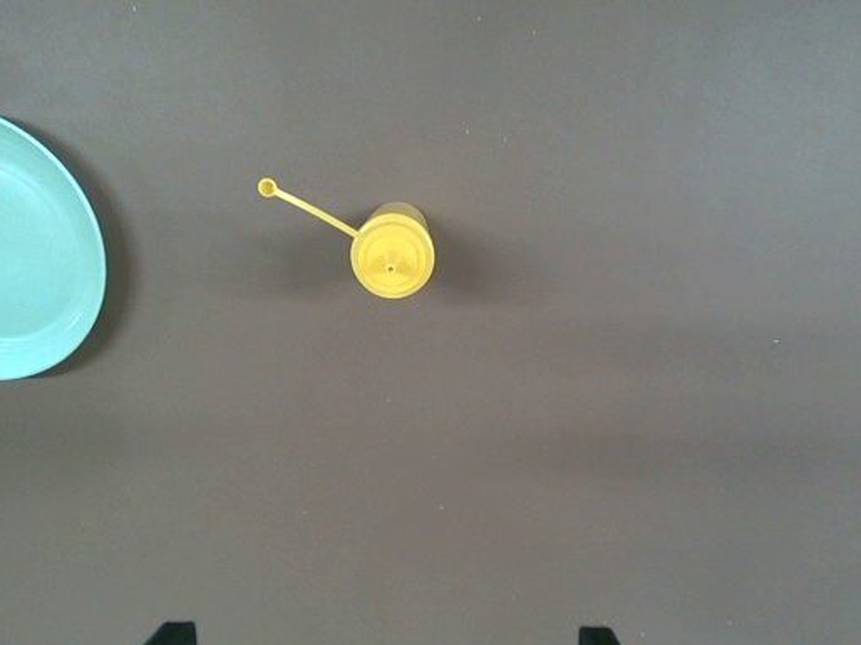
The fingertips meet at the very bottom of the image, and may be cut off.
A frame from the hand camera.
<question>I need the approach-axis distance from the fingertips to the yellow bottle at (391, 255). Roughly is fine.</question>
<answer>Something like 22 centimeters.</answer>
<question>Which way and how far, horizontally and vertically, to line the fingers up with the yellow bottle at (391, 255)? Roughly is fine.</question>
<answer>Approximately 1 centimeter left and 12 centimeters up.</answer>
